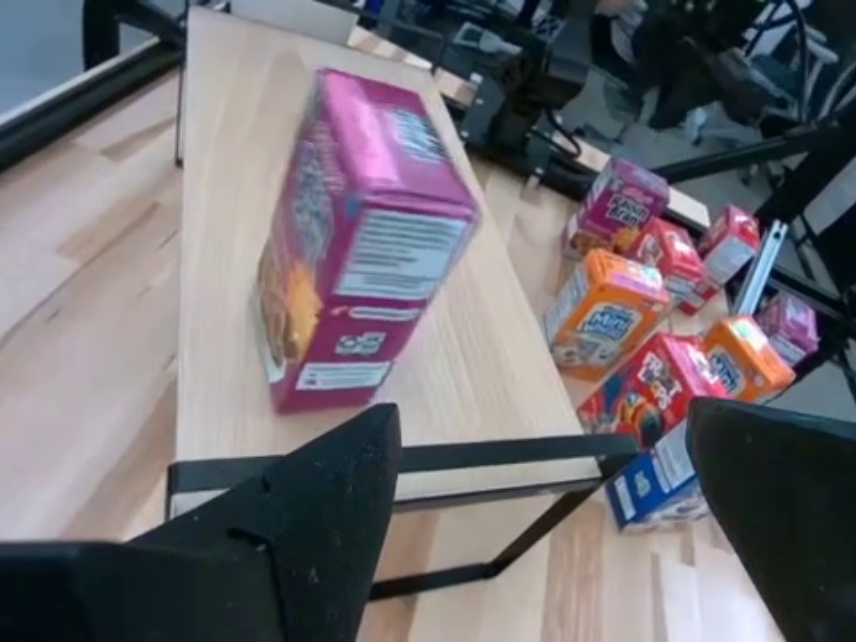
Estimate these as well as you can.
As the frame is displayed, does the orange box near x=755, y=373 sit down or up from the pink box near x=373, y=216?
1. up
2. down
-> 2
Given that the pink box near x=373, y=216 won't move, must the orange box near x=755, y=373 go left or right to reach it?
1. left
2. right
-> 1
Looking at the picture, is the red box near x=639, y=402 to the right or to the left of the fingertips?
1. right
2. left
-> 1
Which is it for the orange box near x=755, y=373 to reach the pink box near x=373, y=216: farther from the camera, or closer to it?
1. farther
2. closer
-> 2
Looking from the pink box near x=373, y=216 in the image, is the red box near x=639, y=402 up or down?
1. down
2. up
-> 1
